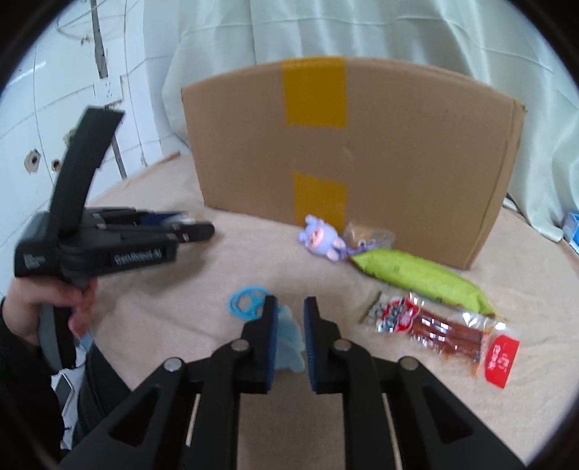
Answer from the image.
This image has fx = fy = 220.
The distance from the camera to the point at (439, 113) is 4.0 inches.
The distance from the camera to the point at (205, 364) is 2.7 inches.
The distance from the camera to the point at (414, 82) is 3.8 inches.
